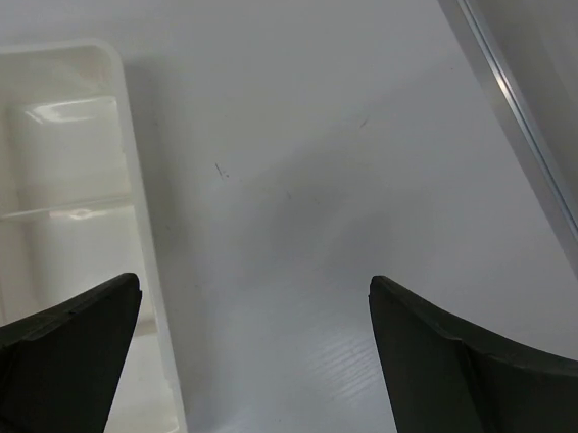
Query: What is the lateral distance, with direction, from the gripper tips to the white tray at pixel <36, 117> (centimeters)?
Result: left by 15.7
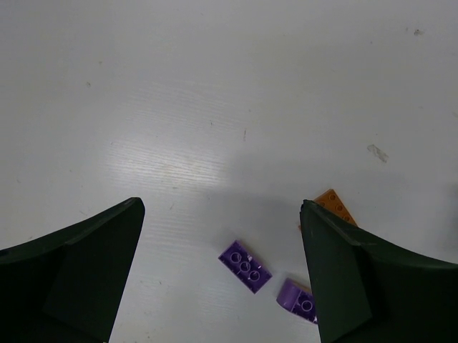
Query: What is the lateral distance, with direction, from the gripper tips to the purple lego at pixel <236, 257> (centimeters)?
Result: right by 1.5
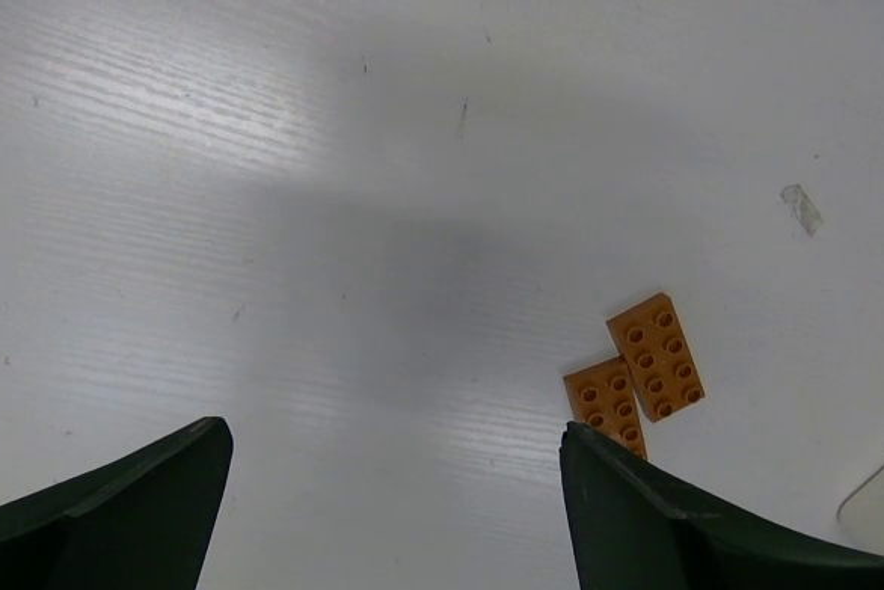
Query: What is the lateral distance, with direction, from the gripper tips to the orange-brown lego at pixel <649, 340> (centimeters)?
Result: right by 12.4
